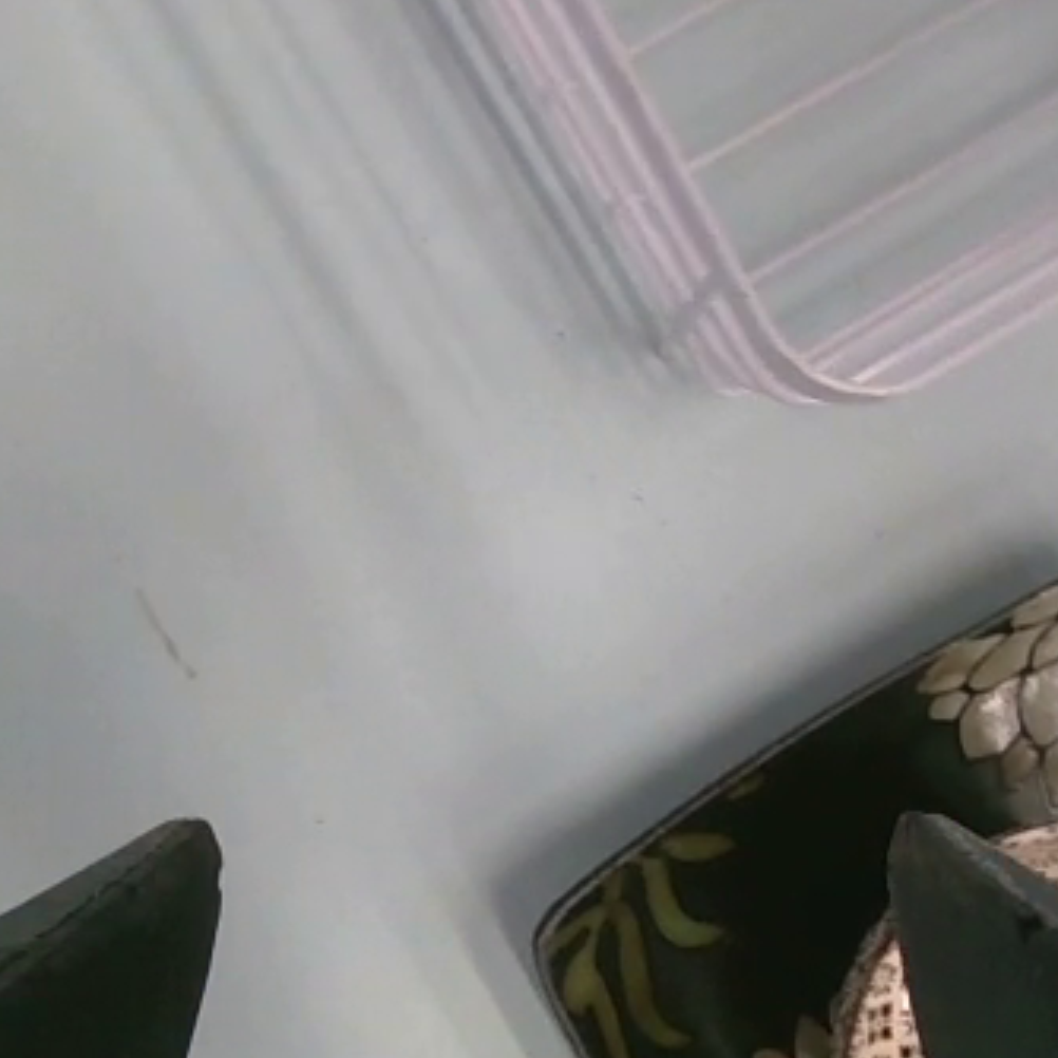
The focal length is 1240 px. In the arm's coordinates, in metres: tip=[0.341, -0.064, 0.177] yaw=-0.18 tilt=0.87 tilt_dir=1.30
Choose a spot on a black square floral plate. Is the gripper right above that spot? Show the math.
Black square floral plate: at (698, 961)
Going straight down, the gripper lands at: (487, 761)
Offset right in the picture ≈ 0.053 m
Offset up in the picture ≈ -0.050 m
Picture right, in the arm's axes = (cos(yaw), sin(yaw)) = (cos(-0.18), sin(-0.18)) = (0.984, -0.179)
Picture up, in the arm's axes = (-sin(yaw), cos(yaw)) = (0.179, 0.984)
Move = offset right * picture right + offset up * picture up = 0.053 * (0.984, -0.179) + (-0.050) * (0.179, 0.984) = (0.043, -0.059) m
Target = tip + move = (0.341, -0.064) + (0.043, -0.059) = (0.384, -0.123) m
Distance to move = sqrt(0.043^2 + (-0.059)^2) = 0.073 m
Lined up (within 0.02 m)? 0.073 >= 0.02, so no
